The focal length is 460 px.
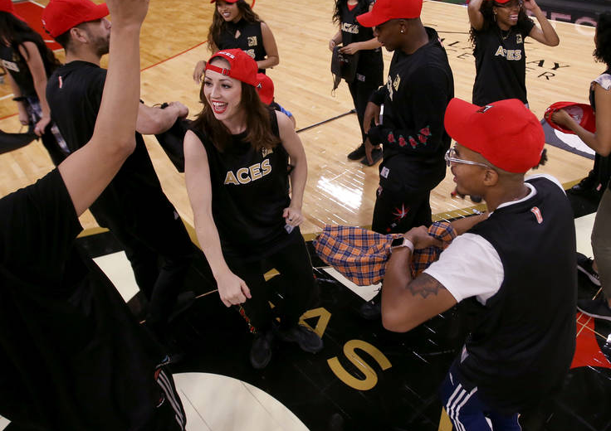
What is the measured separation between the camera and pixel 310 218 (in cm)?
398

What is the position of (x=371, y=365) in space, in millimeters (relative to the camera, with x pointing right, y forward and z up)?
(385, 2732, -877)

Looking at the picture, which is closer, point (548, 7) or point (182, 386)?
point (182, 386)

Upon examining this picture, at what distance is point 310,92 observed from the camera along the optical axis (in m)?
6.17

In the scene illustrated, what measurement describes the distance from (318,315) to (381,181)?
997 mm

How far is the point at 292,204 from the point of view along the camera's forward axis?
2366mm

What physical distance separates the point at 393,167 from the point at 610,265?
4.49 feet

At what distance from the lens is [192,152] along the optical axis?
6.63 feet

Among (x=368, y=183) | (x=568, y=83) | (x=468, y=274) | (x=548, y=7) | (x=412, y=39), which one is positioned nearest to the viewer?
(x=468, y=274)

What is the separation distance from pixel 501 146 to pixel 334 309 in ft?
6.40

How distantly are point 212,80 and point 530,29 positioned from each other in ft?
8.68

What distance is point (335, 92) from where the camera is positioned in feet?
20.2

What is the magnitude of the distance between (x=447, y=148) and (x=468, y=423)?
158 centimetres

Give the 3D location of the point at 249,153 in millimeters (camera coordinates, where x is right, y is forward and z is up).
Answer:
(-271, 2172, 300)

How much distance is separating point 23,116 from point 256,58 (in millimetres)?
2128

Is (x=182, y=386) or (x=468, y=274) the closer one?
(x=468, y=274)

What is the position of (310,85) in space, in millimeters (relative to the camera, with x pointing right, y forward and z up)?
(73, 6354, 1839)

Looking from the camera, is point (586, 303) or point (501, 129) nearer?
point (501, 129)

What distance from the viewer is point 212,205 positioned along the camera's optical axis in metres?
2.21

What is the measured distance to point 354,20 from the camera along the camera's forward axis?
155 inches

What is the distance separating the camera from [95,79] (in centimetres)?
216

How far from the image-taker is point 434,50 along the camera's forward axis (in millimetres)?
2466

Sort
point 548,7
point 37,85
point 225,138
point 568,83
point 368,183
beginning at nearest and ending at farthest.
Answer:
point 225,138
point 37,85
point 368,183
point 568,83
point 548,7
